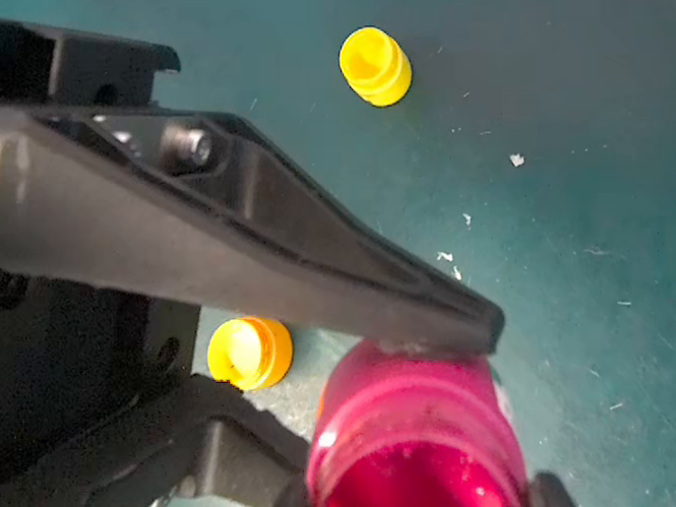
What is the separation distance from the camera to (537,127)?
34.7 centimetres

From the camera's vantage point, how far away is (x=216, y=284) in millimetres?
110

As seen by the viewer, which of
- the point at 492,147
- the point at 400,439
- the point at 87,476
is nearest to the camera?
the point at 400,439

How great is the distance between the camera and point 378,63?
350 mm

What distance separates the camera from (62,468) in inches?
5.40

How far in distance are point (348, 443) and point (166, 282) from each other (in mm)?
38

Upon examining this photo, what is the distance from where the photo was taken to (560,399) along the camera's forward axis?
12.98 inches

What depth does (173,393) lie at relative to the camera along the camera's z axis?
159 millimetres

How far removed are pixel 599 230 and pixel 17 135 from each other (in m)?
0.29

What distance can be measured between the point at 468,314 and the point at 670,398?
0.25 metres

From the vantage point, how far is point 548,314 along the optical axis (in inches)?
13.22

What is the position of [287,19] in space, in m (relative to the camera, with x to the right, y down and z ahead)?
(-0.029, -0.136, 0.411)

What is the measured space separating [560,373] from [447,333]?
0.24 m

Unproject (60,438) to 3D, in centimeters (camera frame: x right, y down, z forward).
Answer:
(-5.1, 3.1, 14.3)

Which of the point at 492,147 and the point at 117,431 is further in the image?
the point at 492,147

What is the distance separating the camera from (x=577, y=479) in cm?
32.4

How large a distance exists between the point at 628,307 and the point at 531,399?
0.205ft

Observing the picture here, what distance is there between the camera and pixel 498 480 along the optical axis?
0.297ft

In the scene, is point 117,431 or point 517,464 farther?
point 117,431

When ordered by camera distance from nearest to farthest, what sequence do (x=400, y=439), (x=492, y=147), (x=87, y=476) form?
(x=400, y=439) < (x=87, y=476) < (x=492, y=147)

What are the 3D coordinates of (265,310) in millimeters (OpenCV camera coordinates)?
(-10, 7, 111)

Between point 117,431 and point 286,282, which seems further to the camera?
point 117,431

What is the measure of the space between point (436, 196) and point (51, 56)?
255 mm
